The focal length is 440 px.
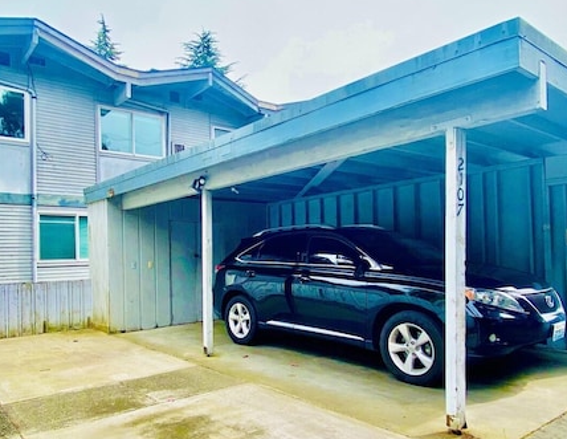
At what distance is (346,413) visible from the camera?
12.2 feet

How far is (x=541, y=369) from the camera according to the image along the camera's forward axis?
5.18m

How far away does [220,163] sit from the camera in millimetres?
5519

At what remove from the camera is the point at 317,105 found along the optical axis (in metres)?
4.13

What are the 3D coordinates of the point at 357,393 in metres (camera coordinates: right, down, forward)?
(0.71, 1.69, 4.27)

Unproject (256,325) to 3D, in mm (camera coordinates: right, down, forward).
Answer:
(-401, 1537, 6288)

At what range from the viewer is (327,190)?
7.96 metres

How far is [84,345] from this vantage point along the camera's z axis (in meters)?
6.48

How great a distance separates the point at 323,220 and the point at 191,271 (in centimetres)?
279

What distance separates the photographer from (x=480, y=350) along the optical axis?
13.9ft

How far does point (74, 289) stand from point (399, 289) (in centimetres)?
614

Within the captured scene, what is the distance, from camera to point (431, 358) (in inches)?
174

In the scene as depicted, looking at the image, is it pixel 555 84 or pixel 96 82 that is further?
pixel 96 82

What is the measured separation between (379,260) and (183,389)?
2.53 m

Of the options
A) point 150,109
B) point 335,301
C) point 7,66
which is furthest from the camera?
point 150,109

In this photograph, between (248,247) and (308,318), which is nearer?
(308,318)

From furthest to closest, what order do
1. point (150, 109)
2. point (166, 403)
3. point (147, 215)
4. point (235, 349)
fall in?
point (150, 109), point (147, 215), point (235, 349), point (166, 403)

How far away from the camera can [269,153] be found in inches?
197

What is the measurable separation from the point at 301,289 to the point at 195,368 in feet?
5.36

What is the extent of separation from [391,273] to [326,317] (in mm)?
1021

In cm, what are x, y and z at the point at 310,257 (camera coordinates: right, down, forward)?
(33, 50, 570)

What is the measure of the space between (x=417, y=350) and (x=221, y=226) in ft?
16.9

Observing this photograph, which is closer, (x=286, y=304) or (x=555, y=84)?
(x=555, y=84)
